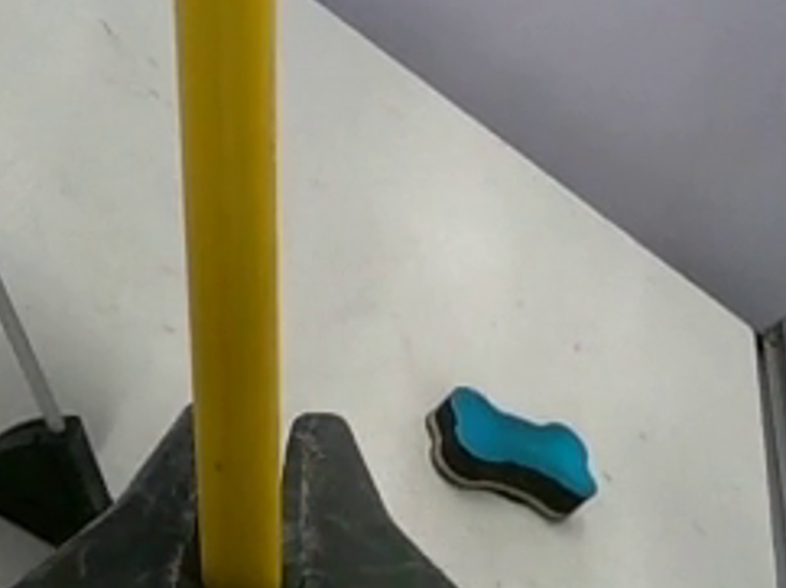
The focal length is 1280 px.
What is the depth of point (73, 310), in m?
0.455
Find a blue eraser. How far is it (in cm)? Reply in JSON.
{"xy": [482, 446], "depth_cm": 51.0}
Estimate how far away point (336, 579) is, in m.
0.093
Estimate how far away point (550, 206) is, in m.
0.742
